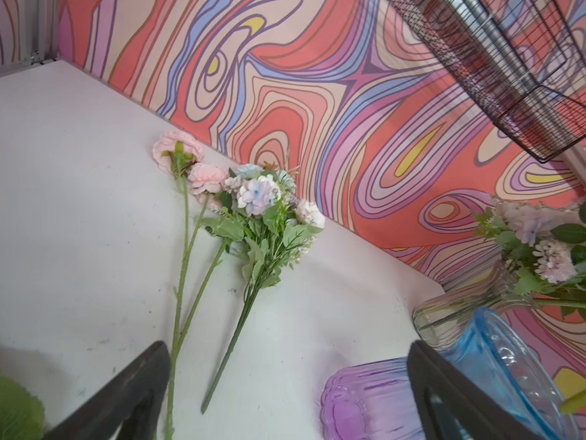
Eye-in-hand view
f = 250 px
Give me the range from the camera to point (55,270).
9.5 in or so.
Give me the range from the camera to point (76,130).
13.9 in or so.
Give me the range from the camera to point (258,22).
17.4 in or so.
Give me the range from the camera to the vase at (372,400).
11.3 in or so.
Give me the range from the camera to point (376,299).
21.7 in or so.
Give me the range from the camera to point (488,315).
9.3 in or so.
